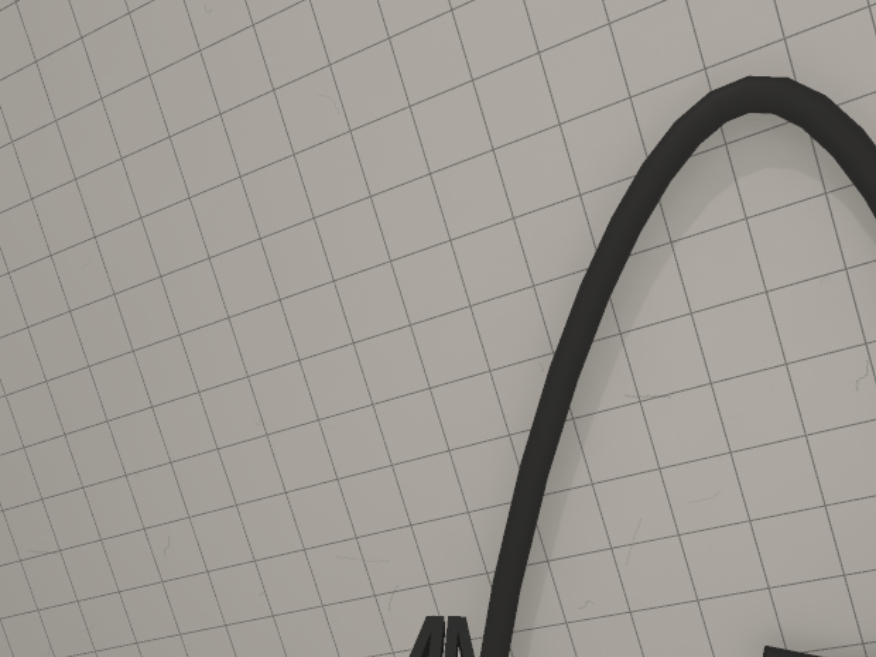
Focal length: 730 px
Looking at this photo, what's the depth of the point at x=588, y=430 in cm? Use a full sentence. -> The camera is separated from the point at x=588, y=430 by 15.5 centimeters.
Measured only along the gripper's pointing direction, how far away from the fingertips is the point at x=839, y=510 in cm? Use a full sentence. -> Ignoring sideways offset, the point at x=839, y=510 is ahead of the fingertips along the gripper's axis by 2.7 centimeters.
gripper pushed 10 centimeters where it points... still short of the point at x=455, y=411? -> no
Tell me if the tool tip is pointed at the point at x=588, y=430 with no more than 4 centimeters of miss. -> yes
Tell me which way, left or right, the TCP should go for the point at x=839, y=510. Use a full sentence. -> In the photo, the point at x=839, y=510 is found to the right of the gripper.
